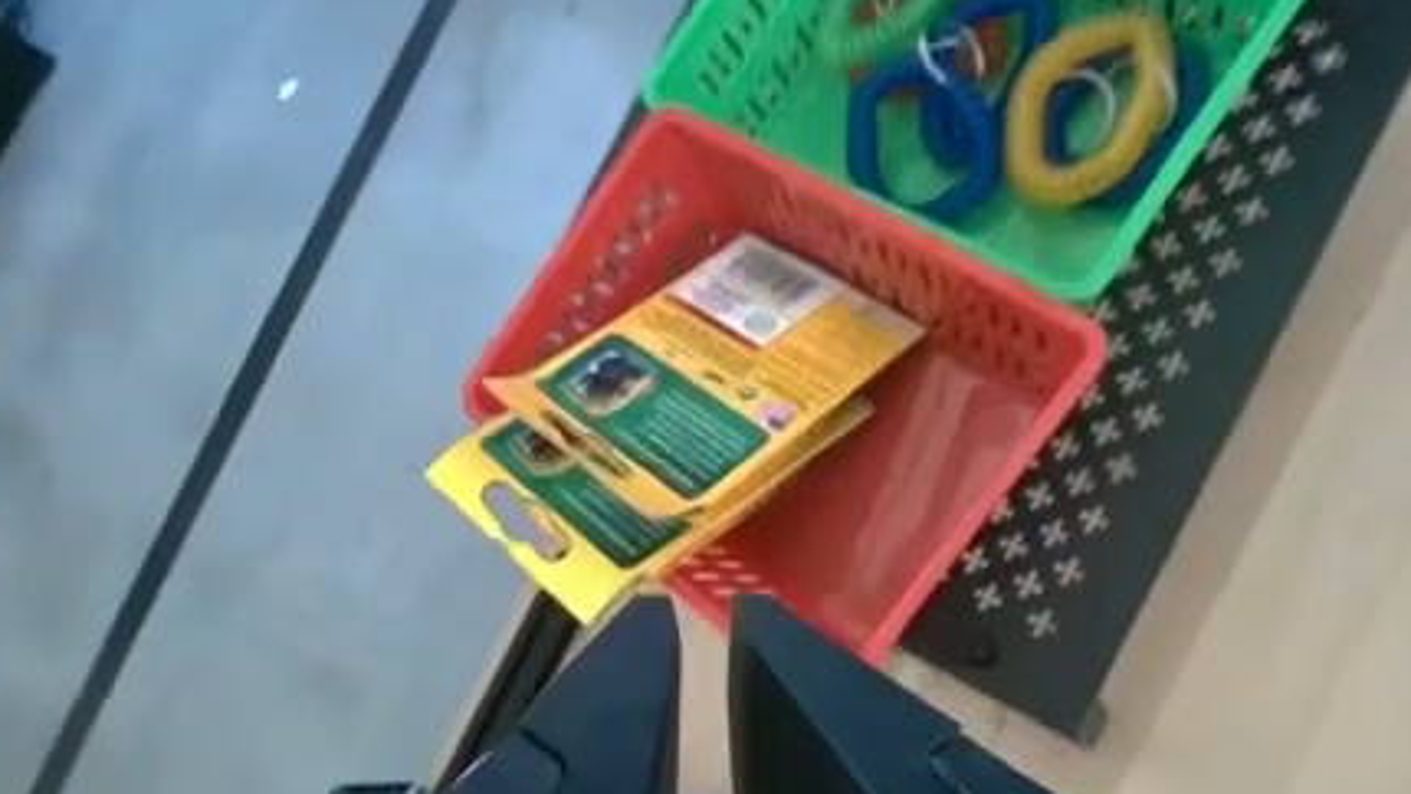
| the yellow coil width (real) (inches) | 1.7 |
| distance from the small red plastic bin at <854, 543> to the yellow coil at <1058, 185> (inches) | 4.7 |
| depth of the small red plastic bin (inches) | 12.6 |
